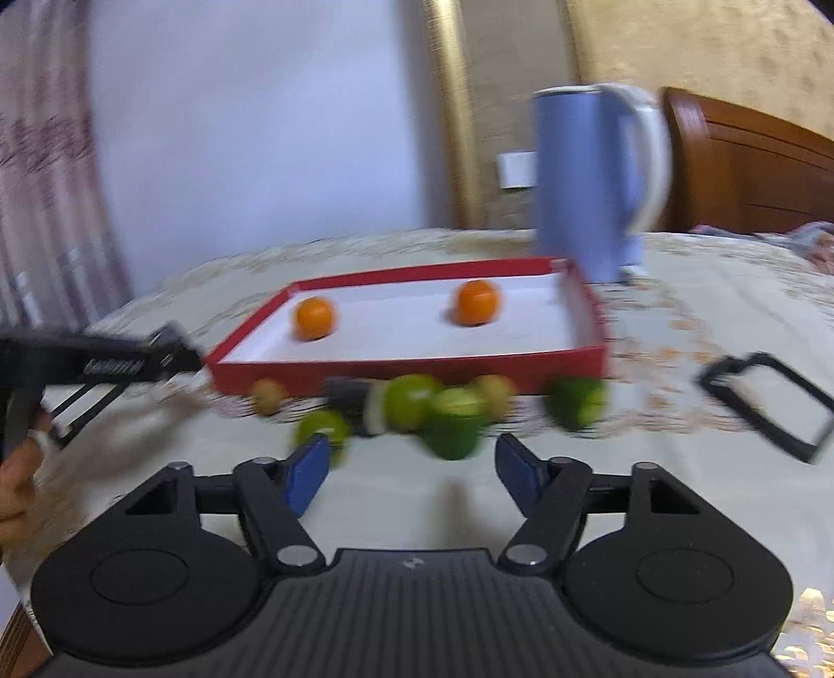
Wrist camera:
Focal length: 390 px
Looking at the larger round orange mandarin at (314, 314), how wide is it? Roughly is fine. Tell me briefly. -> Something like 40 mm.
I want to know how far the larger round orange mandarin at (314, 314) is from the wooden headboard at (722, 184). Roughly is fine. Tell me briefly. -> I get 1105 mm.
Give me the direct distance from the blue kettle at (603, 158) to the green fruit at (409, 394). Roughly is fine. Tell me briefly. -> Roughly 338 mm.
